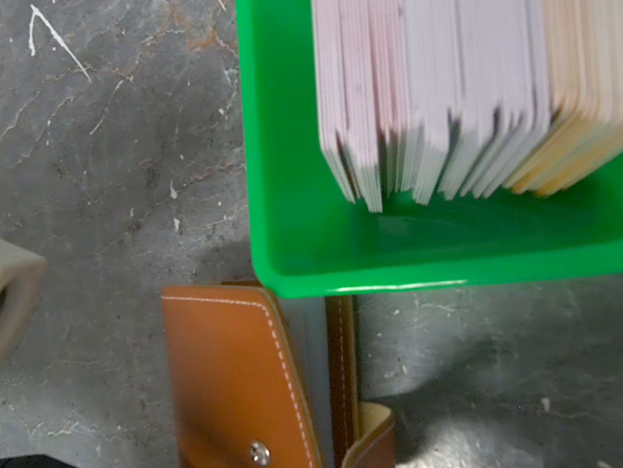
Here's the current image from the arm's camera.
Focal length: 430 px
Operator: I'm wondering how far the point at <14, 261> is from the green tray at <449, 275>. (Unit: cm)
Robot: 10.2 cm.
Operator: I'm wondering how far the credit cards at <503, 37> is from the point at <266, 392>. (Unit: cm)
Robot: 10.3 cm.
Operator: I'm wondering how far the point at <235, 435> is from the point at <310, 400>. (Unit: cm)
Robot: 3.5 cm.
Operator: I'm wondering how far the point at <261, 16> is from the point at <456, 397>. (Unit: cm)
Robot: 11.7 cm.
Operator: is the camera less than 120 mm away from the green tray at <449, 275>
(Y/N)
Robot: Y.
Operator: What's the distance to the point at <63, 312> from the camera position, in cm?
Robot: 24.3 cm.
